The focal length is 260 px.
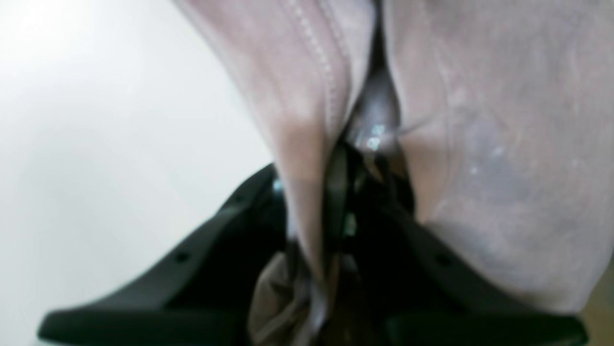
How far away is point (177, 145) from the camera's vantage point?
10.2cm

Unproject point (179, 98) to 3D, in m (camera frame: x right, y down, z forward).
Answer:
(-0.050, -0.029, 0.098)

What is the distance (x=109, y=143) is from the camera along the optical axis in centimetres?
9.7

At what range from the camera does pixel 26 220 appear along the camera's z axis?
9.6cm

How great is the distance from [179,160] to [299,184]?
1.98 inches

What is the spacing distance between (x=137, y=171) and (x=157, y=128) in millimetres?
19

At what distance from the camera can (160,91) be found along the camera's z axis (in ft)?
0.316

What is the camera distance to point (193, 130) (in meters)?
0.100

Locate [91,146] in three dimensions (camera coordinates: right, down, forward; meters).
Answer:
(-0.082, -0.011, 0.096)

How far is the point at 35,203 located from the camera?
9.6 centimetres

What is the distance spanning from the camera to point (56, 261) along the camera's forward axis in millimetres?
103

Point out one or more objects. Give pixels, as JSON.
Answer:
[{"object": "t-shirt", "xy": [312, 143]}]

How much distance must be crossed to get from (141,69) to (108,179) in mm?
44

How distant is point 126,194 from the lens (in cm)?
10.3

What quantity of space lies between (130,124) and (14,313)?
0.095m
